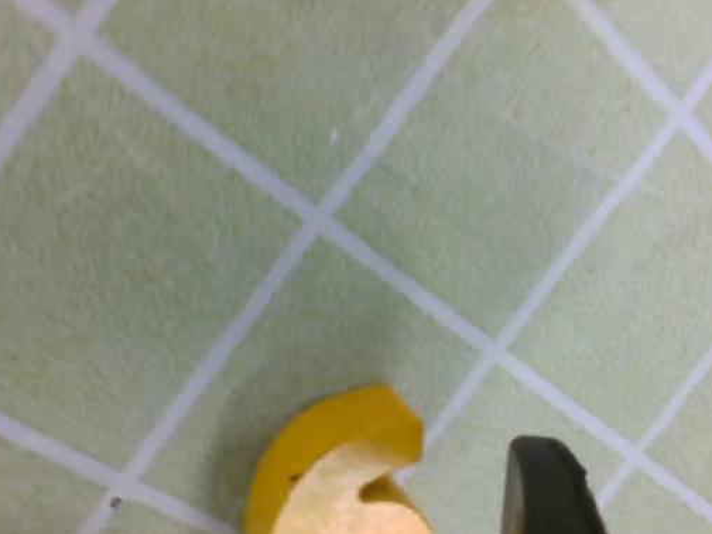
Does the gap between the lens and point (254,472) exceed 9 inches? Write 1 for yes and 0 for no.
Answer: 0
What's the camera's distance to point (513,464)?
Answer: Approx. 4.3 inches
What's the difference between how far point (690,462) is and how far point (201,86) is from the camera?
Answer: Approx. 2.0 inches
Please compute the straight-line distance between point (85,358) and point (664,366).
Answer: Approx. 3.8 inches
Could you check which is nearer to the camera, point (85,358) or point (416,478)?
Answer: Point (85,358)
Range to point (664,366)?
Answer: Approx. 5.9 inches
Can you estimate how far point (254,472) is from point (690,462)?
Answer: Approx. 3.3 inches
